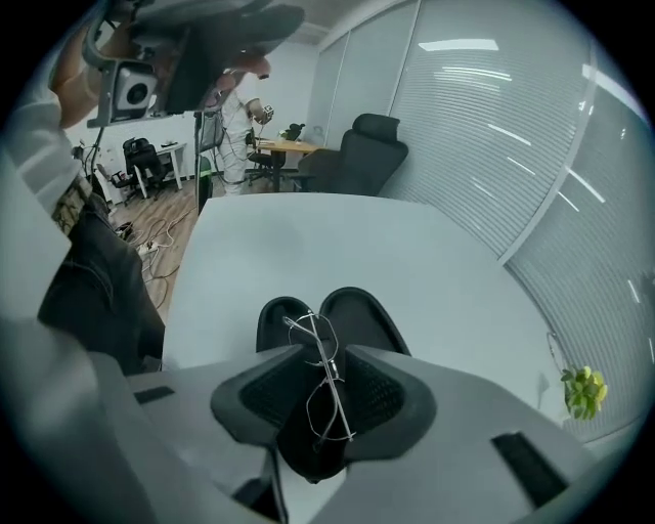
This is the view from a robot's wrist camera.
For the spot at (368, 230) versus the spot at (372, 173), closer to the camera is the spot at (368, 230).
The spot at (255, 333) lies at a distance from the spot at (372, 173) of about 1.050 metres.
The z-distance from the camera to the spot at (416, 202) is 0.821 metres.
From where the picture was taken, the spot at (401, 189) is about 0.894 metres away.
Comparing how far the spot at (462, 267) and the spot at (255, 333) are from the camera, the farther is the spot at (462, 267).
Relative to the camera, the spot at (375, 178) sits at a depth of 0.880 metres.
